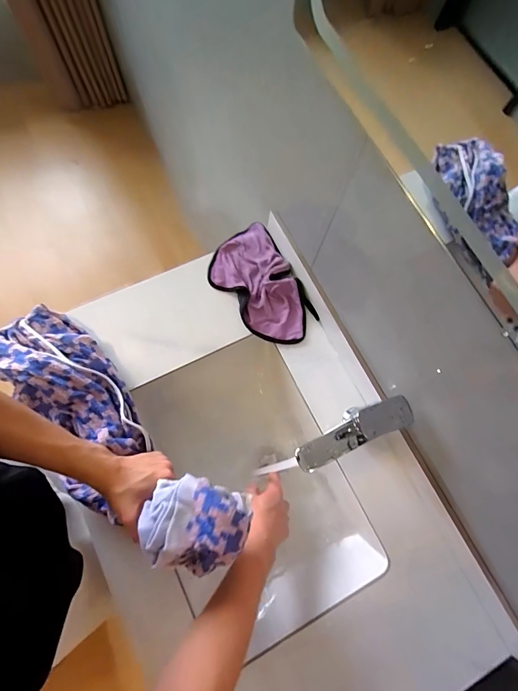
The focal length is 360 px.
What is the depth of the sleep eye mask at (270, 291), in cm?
65.9
